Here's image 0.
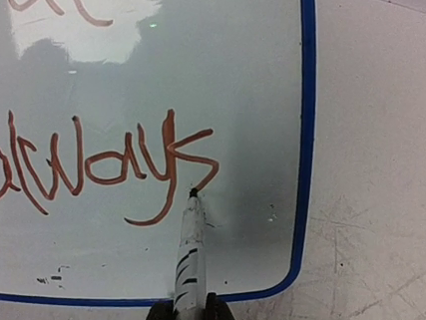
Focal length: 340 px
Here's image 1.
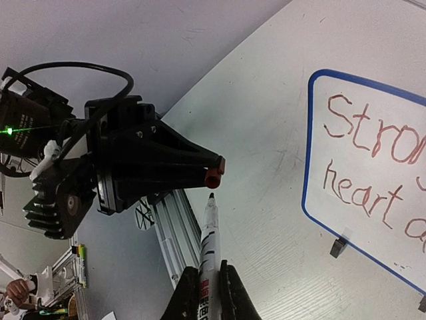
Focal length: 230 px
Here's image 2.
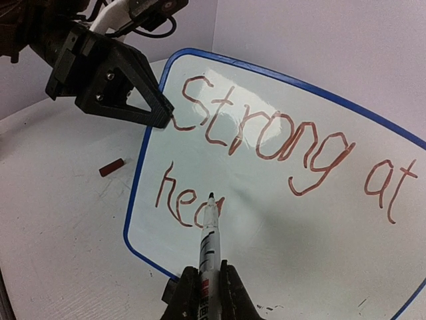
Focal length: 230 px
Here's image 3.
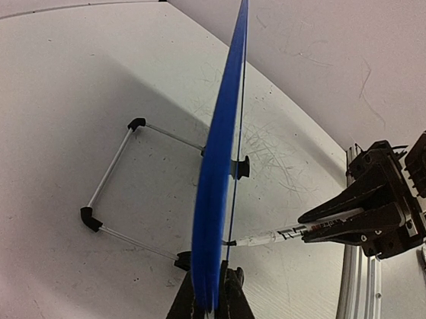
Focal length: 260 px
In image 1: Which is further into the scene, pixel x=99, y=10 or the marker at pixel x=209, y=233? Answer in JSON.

{"answer": "pixel x=99, y=10"}

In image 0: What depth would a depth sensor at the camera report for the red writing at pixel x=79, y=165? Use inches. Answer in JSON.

{"answer_in": 5.5}

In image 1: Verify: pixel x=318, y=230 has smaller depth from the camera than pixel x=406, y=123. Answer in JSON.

{"answer": false}

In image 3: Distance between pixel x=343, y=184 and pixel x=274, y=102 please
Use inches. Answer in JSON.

{"answer_in": 10.3}

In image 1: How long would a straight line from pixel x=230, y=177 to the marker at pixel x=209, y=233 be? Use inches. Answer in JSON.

{"answer_in": 13.0}

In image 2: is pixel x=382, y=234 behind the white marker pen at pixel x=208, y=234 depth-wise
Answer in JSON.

{"answer": true}

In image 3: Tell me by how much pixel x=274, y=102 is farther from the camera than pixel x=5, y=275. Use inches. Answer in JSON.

{"answer_in": 18.4}

